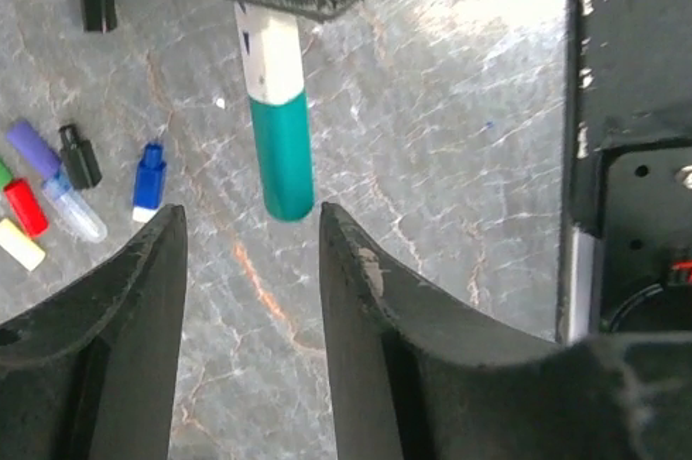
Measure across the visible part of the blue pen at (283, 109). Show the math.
True size ≈ 1.2 cm
Opposite edges: (251, 114), (306, 106)
Size in the image = sqrt((306 - 251)^2 + (114 - 106)^2) = 56 px
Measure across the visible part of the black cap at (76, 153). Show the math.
True size ≈ 3.4 cm
Opposite edges: (67, 124), (88, 189)
Size in the image = sqrt((88 - 67)^2 + (189 - 124)^2) = 68 px
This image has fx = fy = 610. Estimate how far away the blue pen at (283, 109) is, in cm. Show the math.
Depth = focal length * true size / size in the image = 610 * 1.2 / 56 = 13.1 cm
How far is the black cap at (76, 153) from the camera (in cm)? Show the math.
Depth = focal length * true size / size in the image = 610 * 3.4 / 68 = 30.5 cm
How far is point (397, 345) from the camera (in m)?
0.069
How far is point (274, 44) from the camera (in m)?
0.124
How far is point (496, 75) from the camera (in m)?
0.280
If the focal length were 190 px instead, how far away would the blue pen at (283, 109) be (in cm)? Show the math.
Depth = focal length * true size / size in the image = 190 * 1.2 / 56 = 4.1 cm
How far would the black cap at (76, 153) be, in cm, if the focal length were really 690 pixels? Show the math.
Depth = focal length * true size / size in the image = 690 * 3.4 / 68 = 34.5 cm
